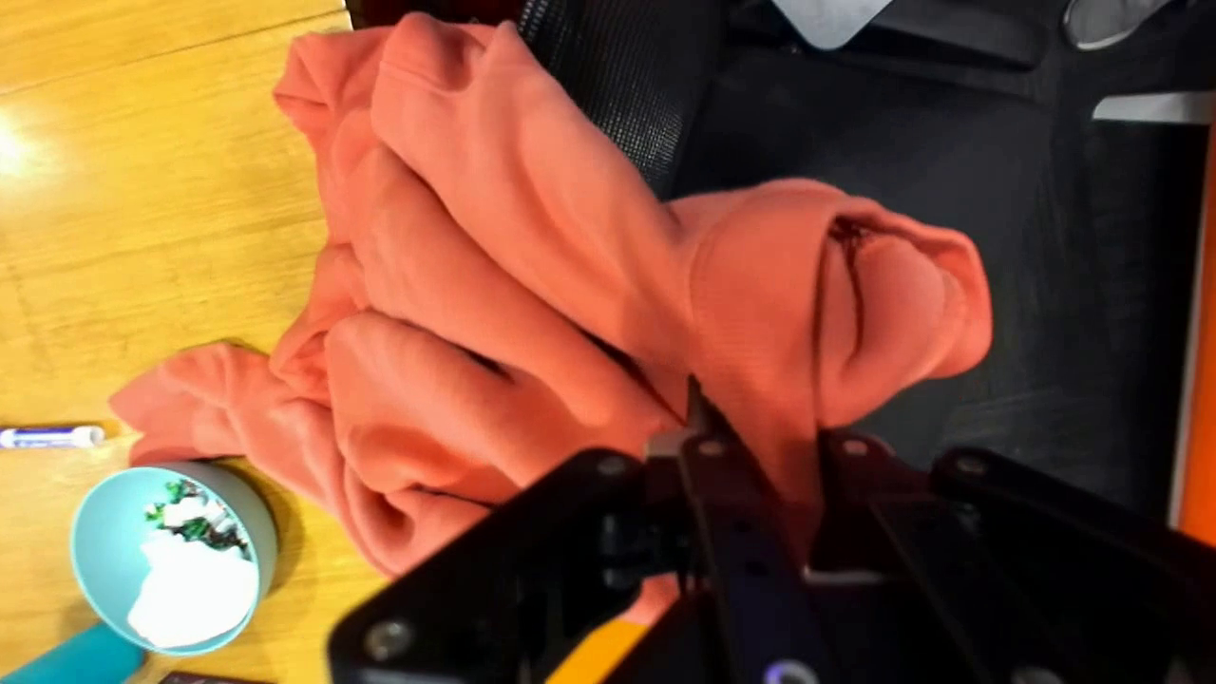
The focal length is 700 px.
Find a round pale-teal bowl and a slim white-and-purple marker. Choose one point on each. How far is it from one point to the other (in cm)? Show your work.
Round pale-teal bowl: at (107, 541), depth ~ 63.6 cm
Slim white-and-purple marker: at (52, 438), depth ~ 64.7 cm
Gap across the image ~ 11.0 cm
Depth gap = 64.7 - 63.6 = 1.1 cm
Straight-line distance = sqrt(gap across the image**2 + depth gap**2) = sqrt(11.0**2 + 1.1**2) = 11.1 cm
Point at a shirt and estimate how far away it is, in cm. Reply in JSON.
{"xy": [532, 286], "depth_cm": 18.0}
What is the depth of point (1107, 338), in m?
1.300
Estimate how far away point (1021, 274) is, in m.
1.299
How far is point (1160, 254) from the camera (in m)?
1.255
